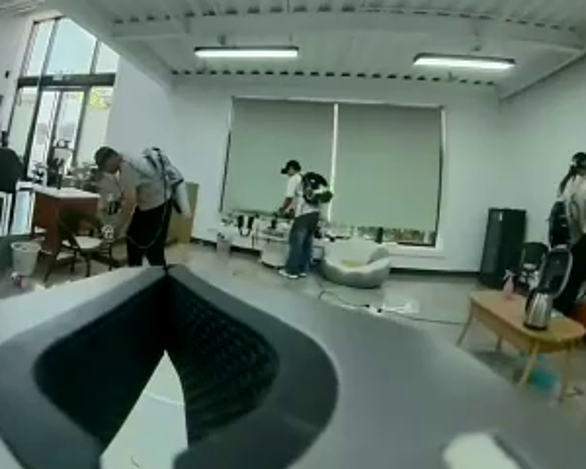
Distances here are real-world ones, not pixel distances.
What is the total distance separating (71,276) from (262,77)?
4.11 meters

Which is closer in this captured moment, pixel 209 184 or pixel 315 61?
pixel 315 61

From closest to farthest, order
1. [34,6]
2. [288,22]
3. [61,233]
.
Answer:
[61,233] < [288,22] < [34,6]

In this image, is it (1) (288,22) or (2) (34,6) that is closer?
(1) (288,22)

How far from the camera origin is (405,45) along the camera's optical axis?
3395 millimetres

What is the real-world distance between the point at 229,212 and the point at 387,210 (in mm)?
2522

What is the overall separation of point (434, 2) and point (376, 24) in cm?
62.1

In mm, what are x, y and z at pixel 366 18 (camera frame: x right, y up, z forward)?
(900, 2012, 2577)

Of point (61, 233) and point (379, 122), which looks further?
point (379, 122)

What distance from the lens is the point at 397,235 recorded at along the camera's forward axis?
5098mm

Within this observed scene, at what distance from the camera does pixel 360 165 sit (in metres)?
4.92

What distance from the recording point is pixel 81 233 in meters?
2.54

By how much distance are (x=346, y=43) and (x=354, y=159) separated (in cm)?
190.5

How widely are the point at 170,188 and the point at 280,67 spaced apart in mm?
2954

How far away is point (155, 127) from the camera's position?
4610 mm

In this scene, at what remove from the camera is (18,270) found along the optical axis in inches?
77.53

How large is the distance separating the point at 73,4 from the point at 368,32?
3.11 m

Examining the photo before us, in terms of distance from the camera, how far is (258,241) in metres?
4.73

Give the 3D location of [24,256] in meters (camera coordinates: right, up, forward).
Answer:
(-2.235, -0.395, 1.963)

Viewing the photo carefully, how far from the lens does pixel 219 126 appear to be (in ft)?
15.19

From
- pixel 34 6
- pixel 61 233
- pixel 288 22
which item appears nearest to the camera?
pixel 61 233

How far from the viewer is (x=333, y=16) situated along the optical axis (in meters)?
2.57

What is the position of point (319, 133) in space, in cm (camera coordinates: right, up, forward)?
(48.9, 158.4, 484.4)
